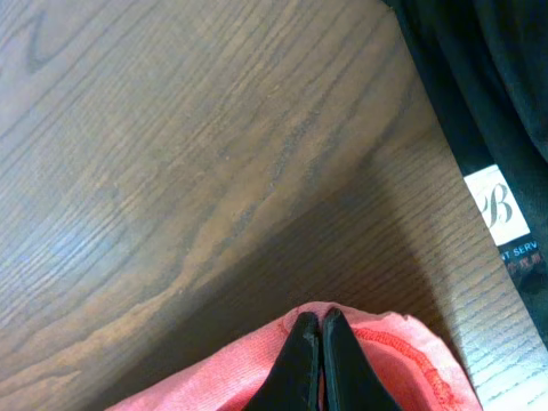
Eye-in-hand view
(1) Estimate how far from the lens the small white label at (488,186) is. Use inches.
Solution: approx. 7.1 in
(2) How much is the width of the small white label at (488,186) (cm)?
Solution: approx. 1.6 cm
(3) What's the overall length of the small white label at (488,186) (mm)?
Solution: approx. 36 mm
